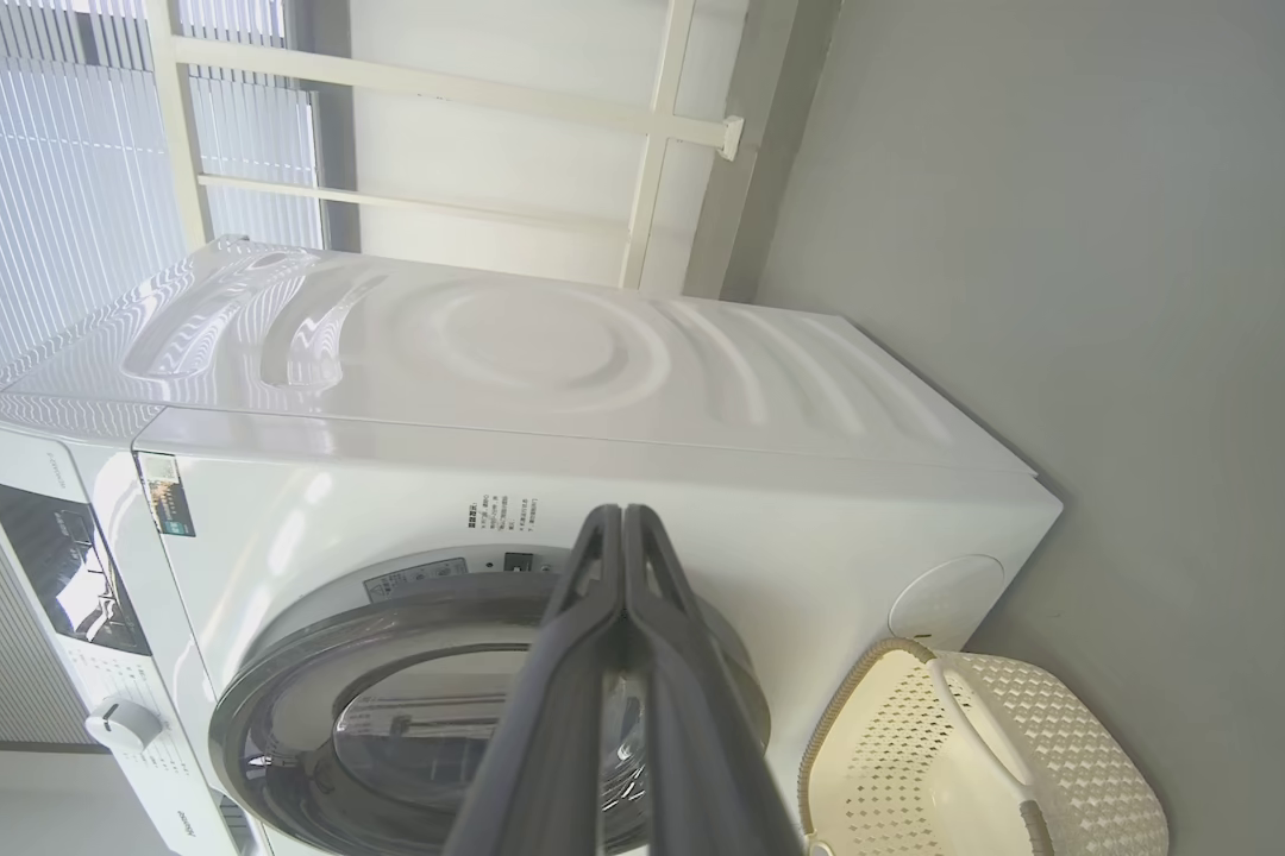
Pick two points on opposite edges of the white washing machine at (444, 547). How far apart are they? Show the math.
Physical size ≈ 80.8 cm
Edges: (6, 547), (1034, 547)
Size in the image = 1034 - 6 = 1028 px
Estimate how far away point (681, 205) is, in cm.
125.7
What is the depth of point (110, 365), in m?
0.425
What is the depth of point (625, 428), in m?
0.480
